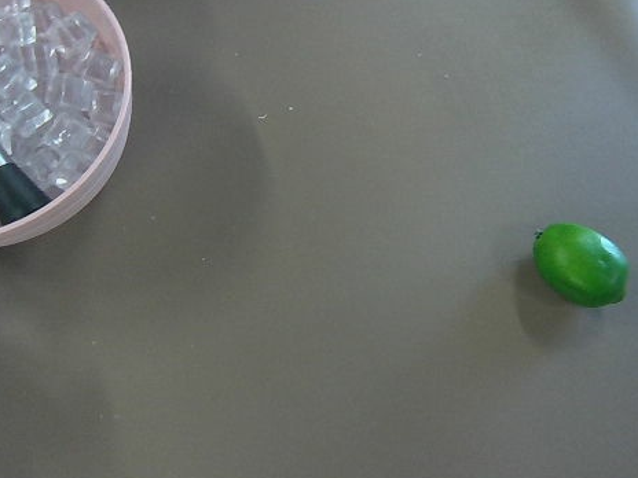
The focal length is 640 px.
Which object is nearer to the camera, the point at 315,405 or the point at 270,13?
the point at 315,405

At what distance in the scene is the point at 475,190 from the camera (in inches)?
19.44

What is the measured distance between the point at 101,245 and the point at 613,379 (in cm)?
38.2

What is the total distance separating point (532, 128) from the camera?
512 millimetres

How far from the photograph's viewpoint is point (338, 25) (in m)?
0.53

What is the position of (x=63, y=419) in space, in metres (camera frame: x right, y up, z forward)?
(-0.167, -0.119, 0.432)

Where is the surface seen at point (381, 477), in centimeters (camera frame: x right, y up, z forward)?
(4.2, -15.9, 43.2)

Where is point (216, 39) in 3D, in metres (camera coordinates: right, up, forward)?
(-0.083, 0.163, 0.518)

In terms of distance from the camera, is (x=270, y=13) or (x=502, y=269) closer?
(x=502, y=269)

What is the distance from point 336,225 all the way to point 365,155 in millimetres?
62

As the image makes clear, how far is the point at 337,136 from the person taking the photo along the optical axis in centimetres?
50.0

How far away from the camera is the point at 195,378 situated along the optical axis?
0.44 m

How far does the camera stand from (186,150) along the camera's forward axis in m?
0.49

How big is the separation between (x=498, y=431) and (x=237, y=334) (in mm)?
194

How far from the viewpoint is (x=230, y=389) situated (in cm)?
44.3

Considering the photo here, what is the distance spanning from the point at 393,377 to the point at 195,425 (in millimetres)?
138

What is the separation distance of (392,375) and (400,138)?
184mm

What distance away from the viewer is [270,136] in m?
0.50

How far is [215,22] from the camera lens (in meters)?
0.52

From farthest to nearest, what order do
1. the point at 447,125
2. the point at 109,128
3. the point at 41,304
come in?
the point at 447,125
the point at 41,304
the point at 109,128

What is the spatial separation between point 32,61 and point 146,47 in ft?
0.35

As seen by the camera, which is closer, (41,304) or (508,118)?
(41,304)

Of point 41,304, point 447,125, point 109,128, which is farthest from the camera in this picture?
point 447,125
